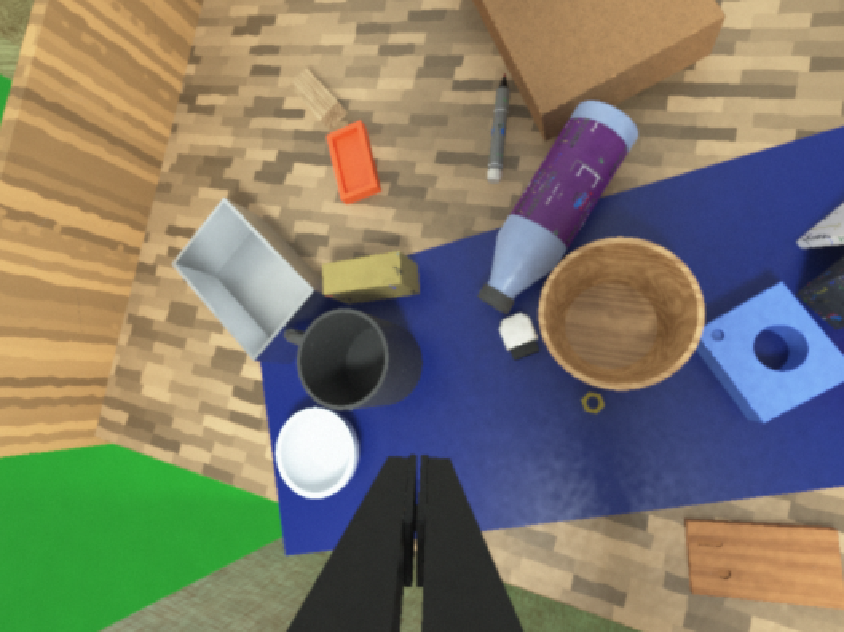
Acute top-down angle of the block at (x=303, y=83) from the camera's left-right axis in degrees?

50 degrees

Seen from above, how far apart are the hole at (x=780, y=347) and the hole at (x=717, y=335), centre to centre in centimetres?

4 cm

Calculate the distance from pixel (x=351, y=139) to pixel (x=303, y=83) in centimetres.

8 cm

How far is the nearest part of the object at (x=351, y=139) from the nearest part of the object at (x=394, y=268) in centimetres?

8 cm

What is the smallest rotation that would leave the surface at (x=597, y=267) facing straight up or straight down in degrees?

79 degrees

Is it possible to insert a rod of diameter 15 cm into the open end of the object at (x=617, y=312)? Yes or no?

no

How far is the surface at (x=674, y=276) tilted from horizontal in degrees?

82 degrees

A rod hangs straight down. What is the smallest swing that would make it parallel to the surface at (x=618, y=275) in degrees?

13 degrees

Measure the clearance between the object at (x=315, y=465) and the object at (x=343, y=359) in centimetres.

2 cm

